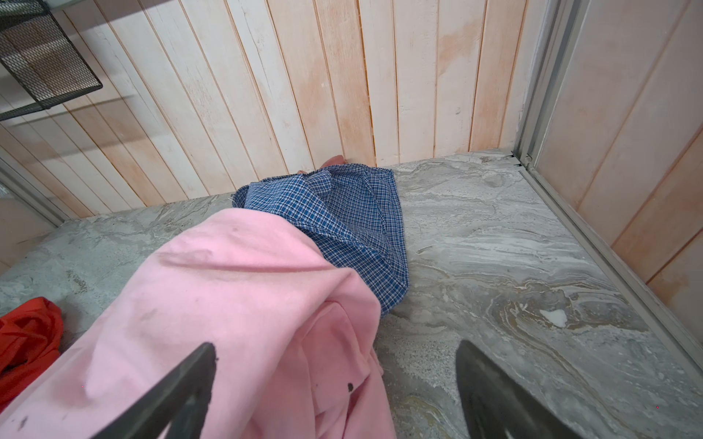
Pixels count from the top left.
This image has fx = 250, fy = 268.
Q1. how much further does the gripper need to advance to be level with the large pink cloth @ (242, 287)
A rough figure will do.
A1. Approx. 50 millimetres

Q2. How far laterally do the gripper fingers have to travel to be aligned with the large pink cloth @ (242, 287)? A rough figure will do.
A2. 52 millimetres to the left

